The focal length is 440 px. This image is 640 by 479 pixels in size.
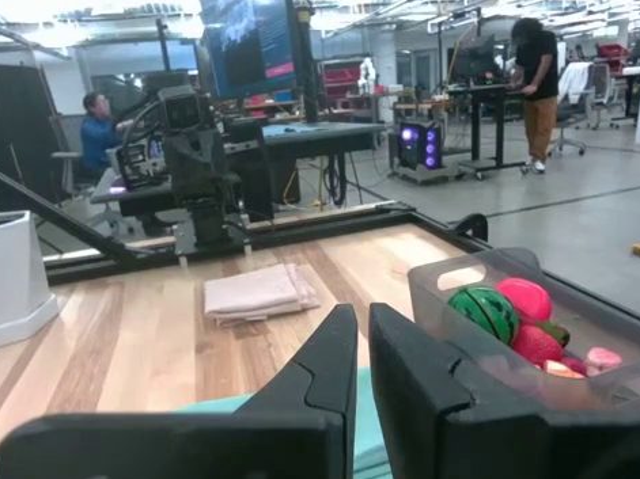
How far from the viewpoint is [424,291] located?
389 millimetres

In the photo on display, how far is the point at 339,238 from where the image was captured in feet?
2.569

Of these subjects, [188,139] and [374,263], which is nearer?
[188,139]

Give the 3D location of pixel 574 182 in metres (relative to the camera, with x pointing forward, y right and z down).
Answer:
(3.895, 2.256, -0.505)

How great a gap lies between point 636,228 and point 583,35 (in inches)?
112.07

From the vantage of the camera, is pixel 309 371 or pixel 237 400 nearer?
pixel 309 371

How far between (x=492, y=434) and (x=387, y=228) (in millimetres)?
771

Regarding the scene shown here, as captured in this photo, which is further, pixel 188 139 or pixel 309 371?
pixel 188 139

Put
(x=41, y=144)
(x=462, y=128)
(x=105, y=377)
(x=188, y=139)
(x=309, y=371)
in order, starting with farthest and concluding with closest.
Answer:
(x=462, y=128), (x=41, y=144), (x=188, y=139), (x=105, y=377), (x=309, y=371)

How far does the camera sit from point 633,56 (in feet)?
15.380

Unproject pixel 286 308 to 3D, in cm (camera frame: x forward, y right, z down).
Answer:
(52.5, -4.0, 8.3)

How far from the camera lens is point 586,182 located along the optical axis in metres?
3.858

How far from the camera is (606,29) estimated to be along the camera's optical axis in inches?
183.24

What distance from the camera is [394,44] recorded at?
14.753 feet

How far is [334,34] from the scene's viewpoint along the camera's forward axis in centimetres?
437.7

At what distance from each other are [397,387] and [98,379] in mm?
443

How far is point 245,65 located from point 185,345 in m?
0.870

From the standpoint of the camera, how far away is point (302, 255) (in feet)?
2.352

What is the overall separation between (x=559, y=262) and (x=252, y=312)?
2.453m

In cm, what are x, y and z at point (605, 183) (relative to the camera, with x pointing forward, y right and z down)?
(376.1, 245.0, -47.7)

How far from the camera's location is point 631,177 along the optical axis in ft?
12.675

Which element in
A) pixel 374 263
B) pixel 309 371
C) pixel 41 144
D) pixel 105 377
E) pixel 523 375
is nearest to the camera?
pixel 309 371
